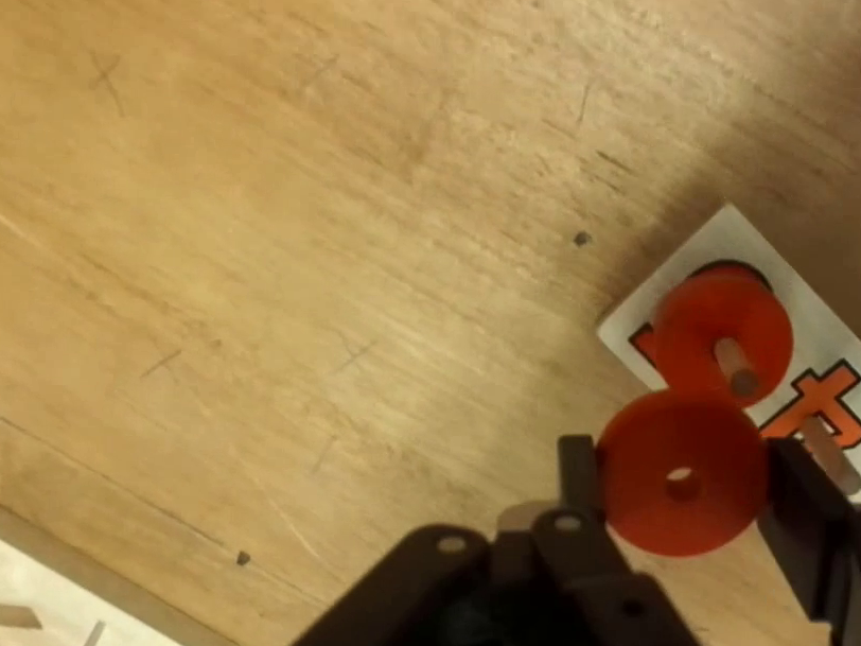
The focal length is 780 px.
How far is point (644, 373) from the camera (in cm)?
24.4
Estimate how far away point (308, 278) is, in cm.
24.6
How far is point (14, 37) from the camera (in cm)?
23.2
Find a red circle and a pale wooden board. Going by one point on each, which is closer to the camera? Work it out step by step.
Red circle: at (677, 510), depth ≈ 15.9 cm
Pale wooden board: at (35, 616), depth ≈ 29.0 cm
Comparison: 15.9 < 29.0
Closer: red circle
